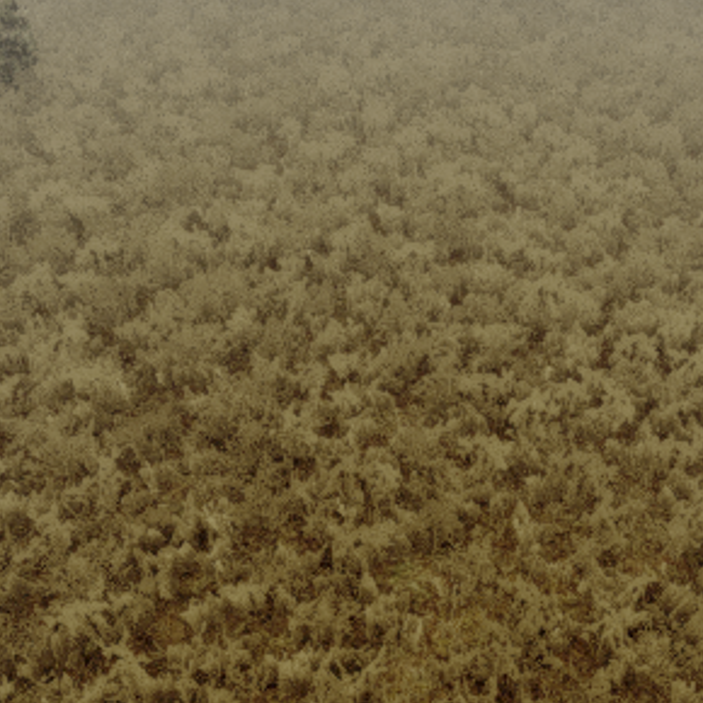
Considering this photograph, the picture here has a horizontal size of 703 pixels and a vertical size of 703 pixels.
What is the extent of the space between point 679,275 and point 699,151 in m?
3.77

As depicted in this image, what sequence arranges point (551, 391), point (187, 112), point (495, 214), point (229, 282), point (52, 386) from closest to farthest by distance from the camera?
point (551, 391) < point (52, 386) < point (229, 282) < point (495, 214) < point (187, 112)

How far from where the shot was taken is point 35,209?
38.0 feet

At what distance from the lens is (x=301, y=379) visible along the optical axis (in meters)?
8.77

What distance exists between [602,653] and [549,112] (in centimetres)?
946

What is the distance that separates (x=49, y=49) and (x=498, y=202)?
1052 centimetres

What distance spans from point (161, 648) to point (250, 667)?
2.45ft

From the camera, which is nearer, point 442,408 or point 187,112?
point 442,408

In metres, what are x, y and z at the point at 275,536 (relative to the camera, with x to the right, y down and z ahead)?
(-0.64, 1.67, 7.51)

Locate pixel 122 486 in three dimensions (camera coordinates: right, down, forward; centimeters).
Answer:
(-215, 126, 812)

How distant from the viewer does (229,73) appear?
1493cm

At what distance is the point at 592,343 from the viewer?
340 inches

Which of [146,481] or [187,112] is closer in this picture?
[146,481]

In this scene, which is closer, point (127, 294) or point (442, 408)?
point (442, 408)

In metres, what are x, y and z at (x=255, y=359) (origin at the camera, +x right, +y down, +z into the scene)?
(-1.01, 0.06, 8.96)

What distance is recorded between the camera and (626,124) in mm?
11807

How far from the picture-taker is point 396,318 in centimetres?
914

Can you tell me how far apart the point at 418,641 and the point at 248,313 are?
4270 mm

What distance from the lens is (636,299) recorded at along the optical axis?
9.23m

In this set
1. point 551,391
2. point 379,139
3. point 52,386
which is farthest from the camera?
point 379,139

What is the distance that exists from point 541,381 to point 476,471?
4.36 ft

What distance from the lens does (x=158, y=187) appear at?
36.9ft

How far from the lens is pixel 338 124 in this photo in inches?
513
